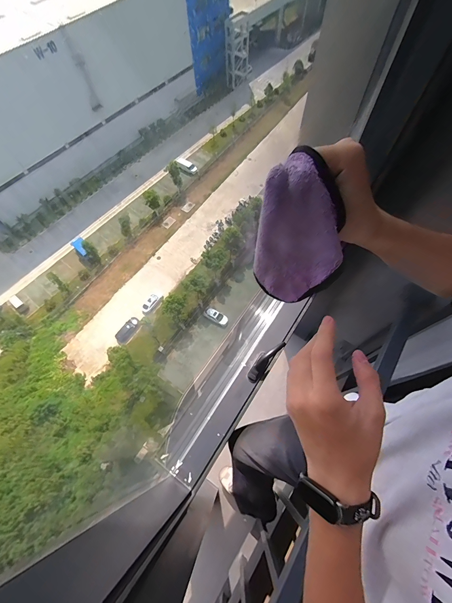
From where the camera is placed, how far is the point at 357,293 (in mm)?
1226

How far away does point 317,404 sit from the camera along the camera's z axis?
0.232m

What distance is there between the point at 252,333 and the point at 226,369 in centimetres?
13.3

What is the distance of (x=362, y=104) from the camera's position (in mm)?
520

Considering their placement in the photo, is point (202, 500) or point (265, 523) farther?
point (202, 500)

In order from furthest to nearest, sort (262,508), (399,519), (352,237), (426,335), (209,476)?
(209,476) > (426,335) > (262,508) > (399,519) > (352,237)

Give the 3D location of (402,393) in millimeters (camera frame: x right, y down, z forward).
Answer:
(752, 391, 1165)

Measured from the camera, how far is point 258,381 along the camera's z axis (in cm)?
77.1

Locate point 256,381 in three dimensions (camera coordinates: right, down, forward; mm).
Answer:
(85, 226, 772)

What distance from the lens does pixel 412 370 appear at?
3.622 ft

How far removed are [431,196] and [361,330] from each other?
851mm

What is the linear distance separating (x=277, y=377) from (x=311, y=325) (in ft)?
1.145

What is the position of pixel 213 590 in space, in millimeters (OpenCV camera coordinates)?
(-49, 1135, 1078)

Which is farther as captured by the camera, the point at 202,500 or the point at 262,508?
the point at 202,500

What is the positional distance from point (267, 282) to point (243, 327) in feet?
1.776

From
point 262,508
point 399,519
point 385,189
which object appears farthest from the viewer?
point 262,508

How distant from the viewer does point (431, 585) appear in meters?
0.237

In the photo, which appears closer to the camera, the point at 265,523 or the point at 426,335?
the point at 265,523

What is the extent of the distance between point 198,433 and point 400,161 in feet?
2.492

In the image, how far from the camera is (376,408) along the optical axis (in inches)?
9.32

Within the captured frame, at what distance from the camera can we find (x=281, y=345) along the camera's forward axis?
79.4cm

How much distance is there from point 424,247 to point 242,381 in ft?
1.953

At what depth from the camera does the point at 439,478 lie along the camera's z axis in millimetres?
267
